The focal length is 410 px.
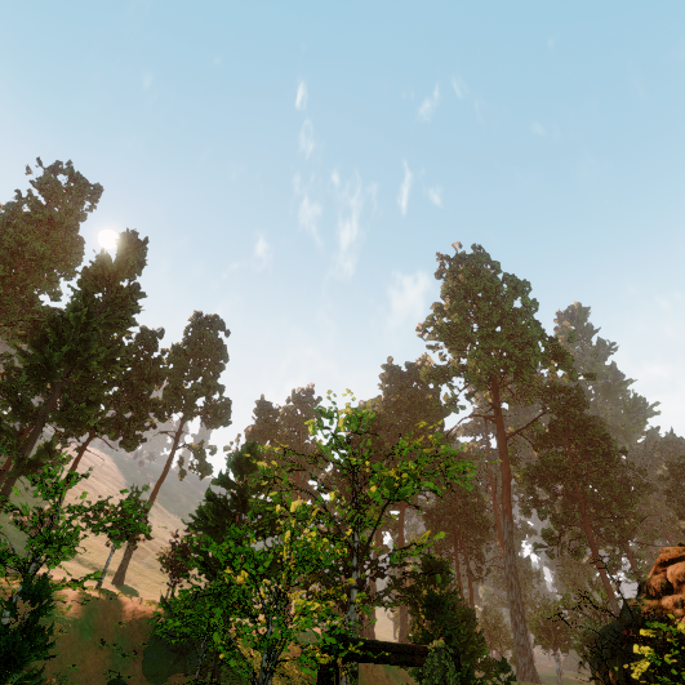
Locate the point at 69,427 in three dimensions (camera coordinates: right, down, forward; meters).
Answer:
(-24.88, 7.71, 36.75)

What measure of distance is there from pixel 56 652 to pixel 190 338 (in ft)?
107

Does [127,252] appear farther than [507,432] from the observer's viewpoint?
No

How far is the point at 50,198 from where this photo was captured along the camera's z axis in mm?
48332

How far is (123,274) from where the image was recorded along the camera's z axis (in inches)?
1651

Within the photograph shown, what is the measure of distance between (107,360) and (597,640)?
128ft

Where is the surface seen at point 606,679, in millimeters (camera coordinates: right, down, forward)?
(6992, 8917, 11493)

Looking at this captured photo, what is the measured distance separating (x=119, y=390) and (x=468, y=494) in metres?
45.0

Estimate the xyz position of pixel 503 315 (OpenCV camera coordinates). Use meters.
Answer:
(21.61, -3.70, 56.40)

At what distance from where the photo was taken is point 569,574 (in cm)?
6593

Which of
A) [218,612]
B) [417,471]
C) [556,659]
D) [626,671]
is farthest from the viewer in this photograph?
[556,659]

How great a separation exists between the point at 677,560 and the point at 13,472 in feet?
126

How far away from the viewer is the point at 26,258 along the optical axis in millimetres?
35662

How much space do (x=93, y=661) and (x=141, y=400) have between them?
75.3 ft

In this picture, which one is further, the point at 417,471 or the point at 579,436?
the point at 579,436

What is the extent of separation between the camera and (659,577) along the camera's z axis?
478 inches

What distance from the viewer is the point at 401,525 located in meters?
53.0

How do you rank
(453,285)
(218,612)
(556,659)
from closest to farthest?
(218,612), (556,659), (453,285)

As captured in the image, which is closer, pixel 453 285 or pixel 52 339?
pixel 52 339

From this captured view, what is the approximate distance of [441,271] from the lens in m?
66.2

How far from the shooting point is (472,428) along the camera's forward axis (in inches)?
2865

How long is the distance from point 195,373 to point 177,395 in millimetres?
4588

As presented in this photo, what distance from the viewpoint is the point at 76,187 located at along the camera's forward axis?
1891 inches
